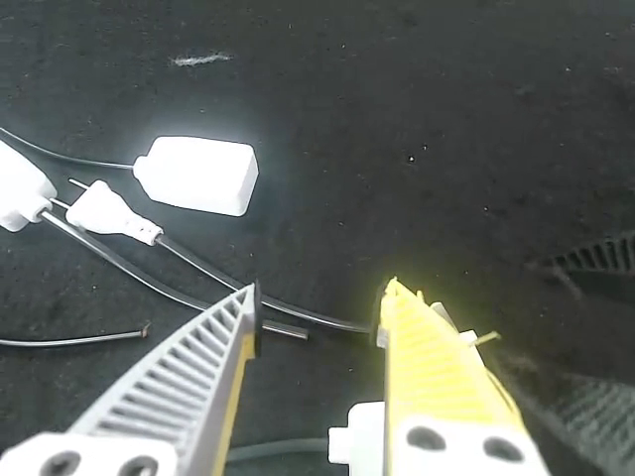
Q1. What's the depth of pixel (479, 172) in this frame? Answer in mm.
A1. 231 mm

Q2. How far from the camera would you say pixel (54, 270) is? Answer in mm.
A2. 196 mm

Q3. Can you tell me which is farther away, pixel (175, 309) or pixel (460, 109)?
A3. pixel (460, 109)

Q4. Pixel (362, 299) further away than pixel (469, 103)? Write 1 for yes and 0 for no.
A4. 0

Q5. How far away from the viewer does pixel (519, 150) sit? Answer in mm.
A5. 238 mm

Q6. Now find how far pixel (54, 270) is from pixel (479, 172). Answer in mm.
A6. 206 mm

